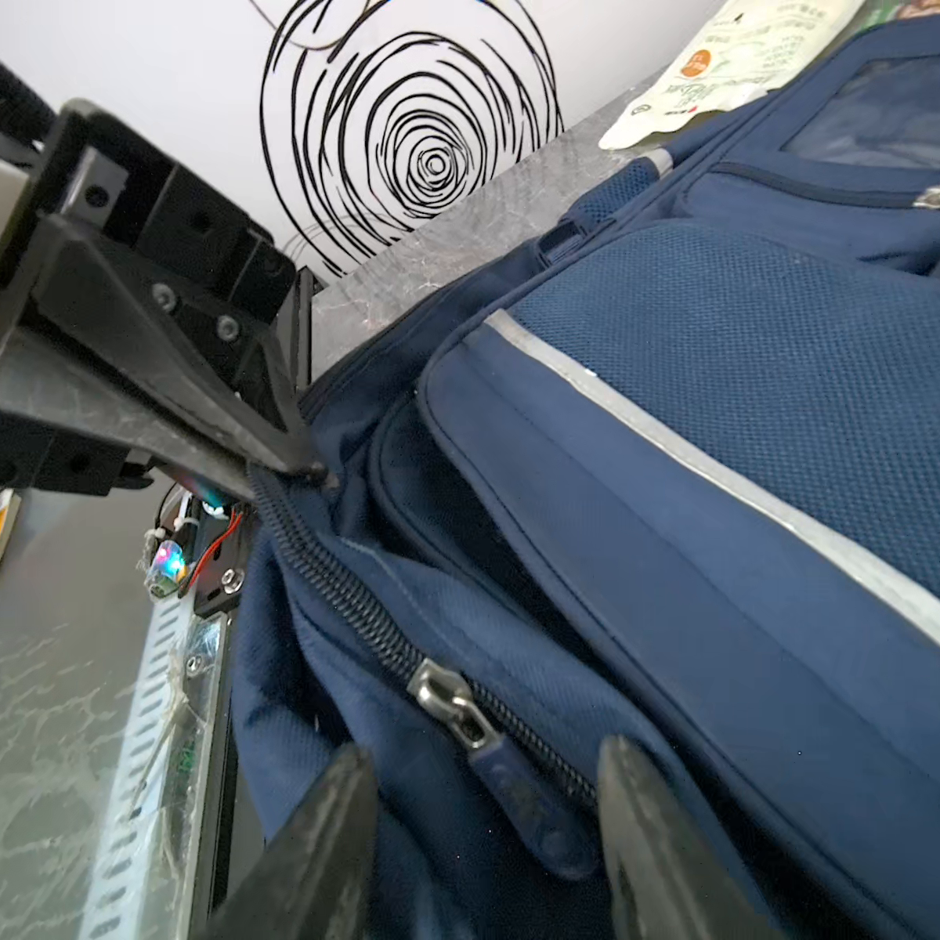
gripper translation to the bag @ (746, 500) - right by 0.065 meters, up by 0.023 meters, forward by 0.049 meters
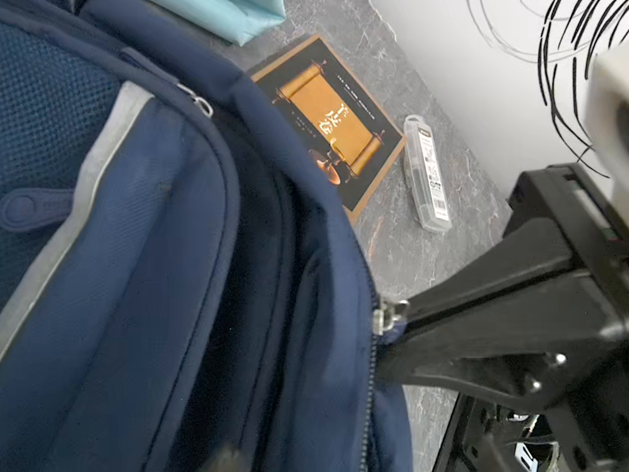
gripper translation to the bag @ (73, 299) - left by 0.087 meters, up by 0.010 meters, forward by 0.043 meters
